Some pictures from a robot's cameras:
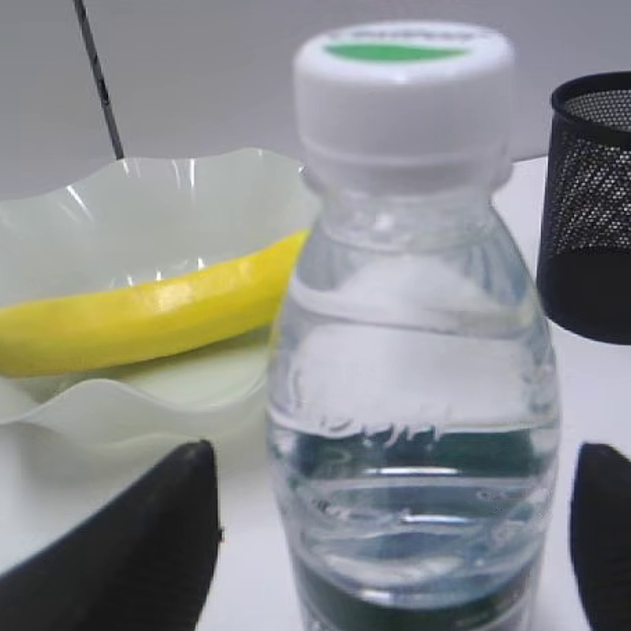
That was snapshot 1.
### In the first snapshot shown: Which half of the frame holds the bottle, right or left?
right

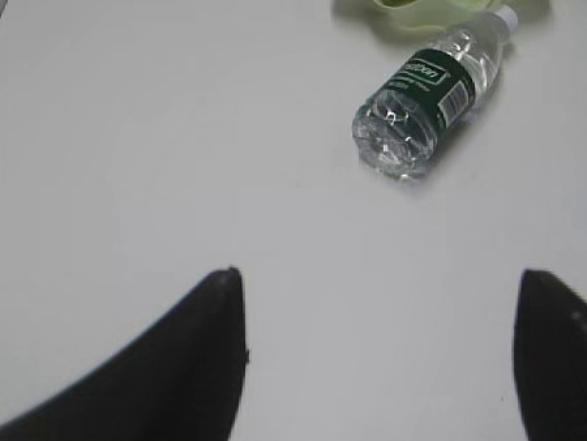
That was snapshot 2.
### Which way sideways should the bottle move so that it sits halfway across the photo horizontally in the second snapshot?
left

